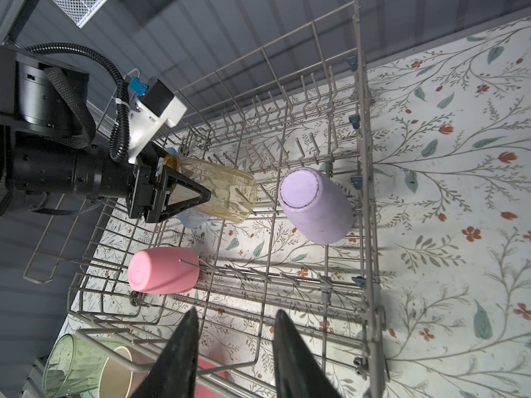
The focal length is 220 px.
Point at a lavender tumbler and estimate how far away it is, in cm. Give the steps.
Pixel: (314, 203)
Endpoints: (295, 226), (336, 185)
Span in pixels = sqrt((336 - 295)^2 + (226 - 185)^2) = 58 px
Physical span: about 6.5 cm
Depth = focal length * physical span / span in pixels = 220 * 6.5 / 58 = 24.7 cm
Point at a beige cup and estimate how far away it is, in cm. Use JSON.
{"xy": [119, 382], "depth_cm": 36.4}
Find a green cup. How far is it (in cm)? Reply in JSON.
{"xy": [75, 361], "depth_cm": 35.8}
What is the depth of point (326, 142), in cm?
43.4
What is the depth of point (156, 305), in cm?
48.3
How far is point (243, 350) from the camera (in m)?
0.352
